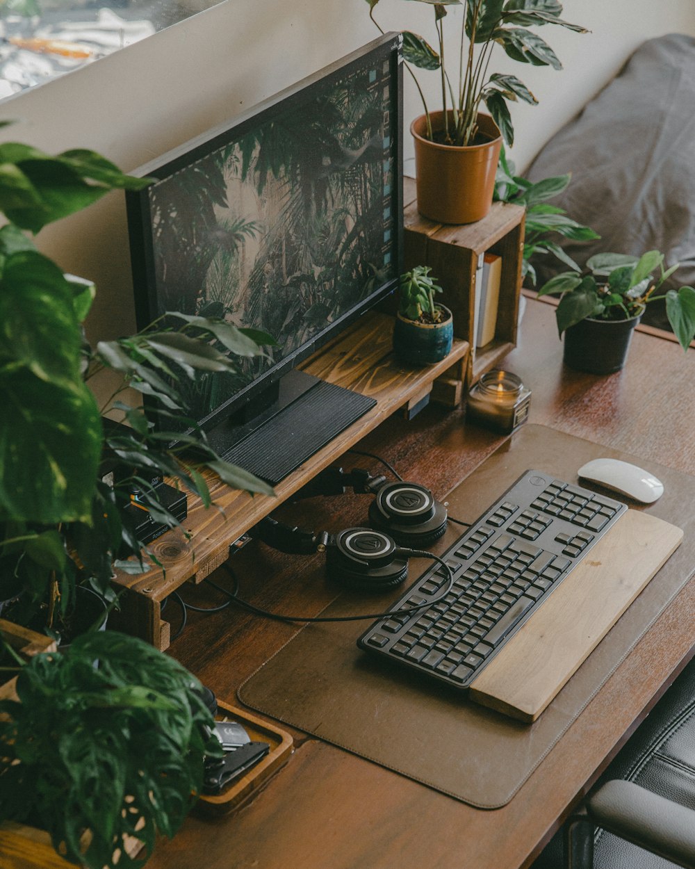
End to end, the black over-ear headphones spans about 0.8 feet.
